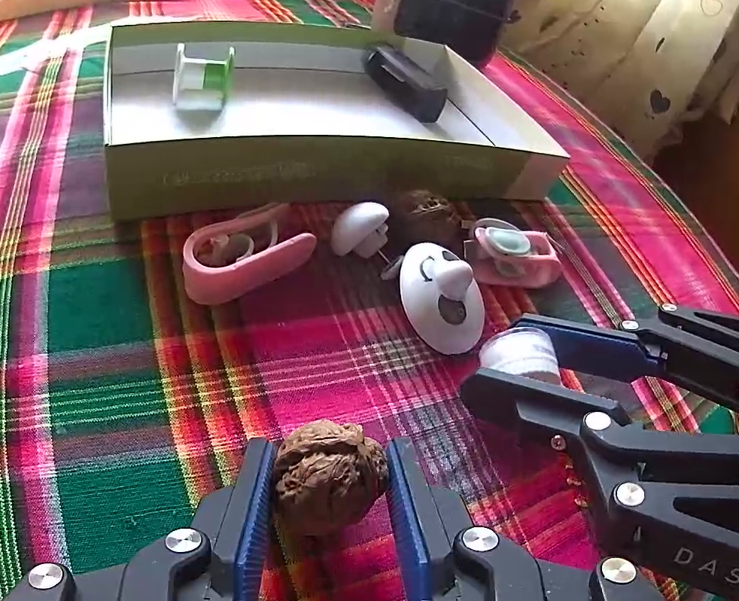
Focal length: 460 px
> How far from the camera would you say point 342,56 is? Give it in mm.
Point 342,56 sits about 291 millimetres away.
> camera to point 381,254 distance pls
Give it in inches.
It's about 7.1 inches away.
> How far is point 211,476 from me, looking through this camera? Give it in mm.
I'd estimate 116 millimetres.
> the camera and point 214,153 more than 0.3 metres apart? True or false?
False.
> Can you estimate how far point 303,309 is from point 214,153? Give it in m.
Estimated: 0.065 metres.
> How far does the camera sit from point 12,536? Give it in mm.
Depth: 84 millimetres.
